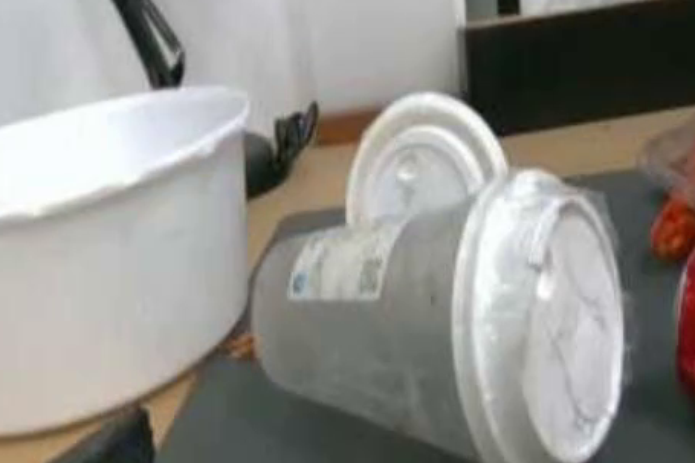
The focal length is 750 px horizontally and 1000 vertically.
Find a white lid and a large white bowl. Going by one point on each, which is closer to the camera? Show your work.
White lid: at (426, 155), depth ≈ 36.7 cm
Large white bowl: at (51, 262), depth ≈ 32.7 cm
Comparison: 32.7 < 36.7
Closer: large white bowl
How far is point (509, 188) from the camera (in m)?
0.247
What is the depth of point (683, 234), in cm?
40.6
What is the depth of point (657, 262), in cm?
41.3
